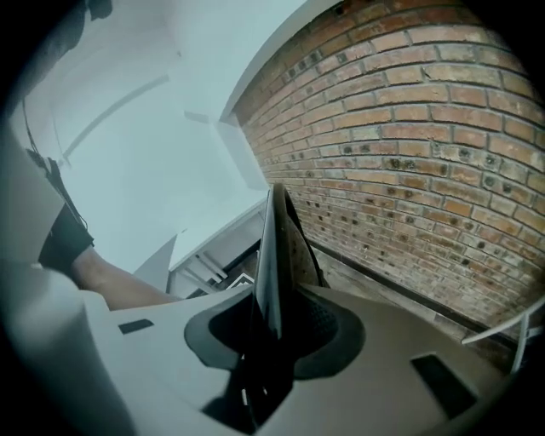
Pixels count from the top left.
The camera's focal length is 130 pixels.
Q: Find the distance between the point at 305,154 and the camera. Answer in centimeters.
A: Around 66.4 cm.
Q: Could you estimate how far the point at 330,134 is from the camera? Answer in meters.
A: Around 0.475 m.
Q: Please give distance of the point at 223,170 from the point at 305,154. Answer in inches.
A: Around 29.1 in.
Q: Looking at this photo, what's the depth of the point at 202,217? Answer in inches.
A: Around 41.5 in.
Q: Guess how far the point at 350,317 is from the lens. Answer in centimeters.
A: Around 5.3 cm.
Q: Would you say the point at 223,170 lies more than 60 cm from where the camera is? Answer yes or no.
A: Yes.
